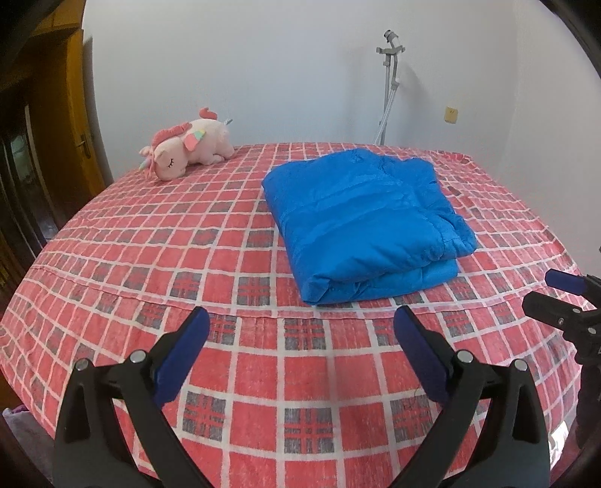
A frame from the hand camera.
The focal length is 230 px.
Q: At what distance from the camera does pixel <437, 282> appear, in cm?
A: Depth: 24.8 centimeters.
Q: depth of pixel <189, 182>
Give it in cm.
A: Roughly 53.9 centimeters from the viewpoint.
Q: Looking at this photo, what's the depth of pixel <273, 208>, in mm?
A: About 326 millimeters.
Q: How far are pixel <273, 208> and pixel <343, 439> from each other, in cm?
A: Looks like 29.4 centimeters.
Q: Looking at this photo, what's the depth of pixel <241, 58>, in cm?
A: 86.3 centimeters.
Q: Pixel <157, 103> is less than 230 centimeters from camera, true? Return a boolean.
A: true
